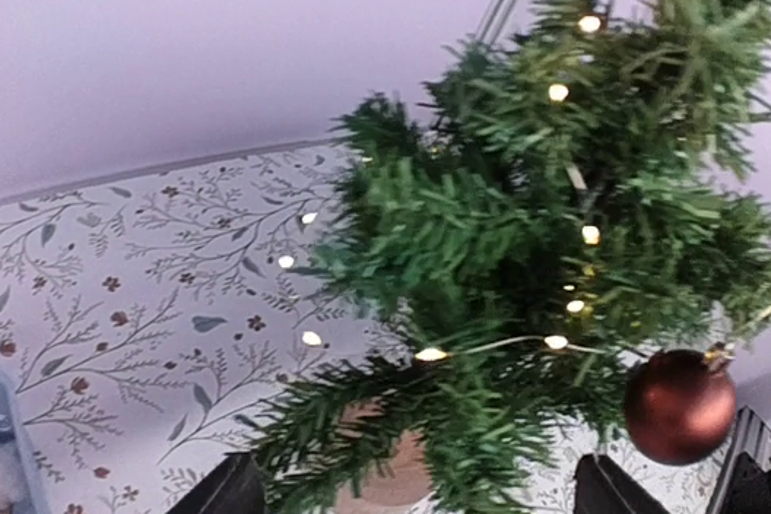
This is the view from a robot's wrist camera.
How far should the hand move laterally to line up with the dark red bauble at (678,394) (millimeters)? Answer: right: 98 mm
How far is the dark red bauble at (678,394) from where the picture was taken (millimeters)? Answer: about 162 mm
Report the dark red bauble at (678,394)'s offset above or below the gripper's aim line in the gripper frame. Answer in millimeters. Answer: down: 38 mm
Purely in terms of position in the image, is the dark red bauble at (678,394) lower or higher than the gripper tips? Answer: higher
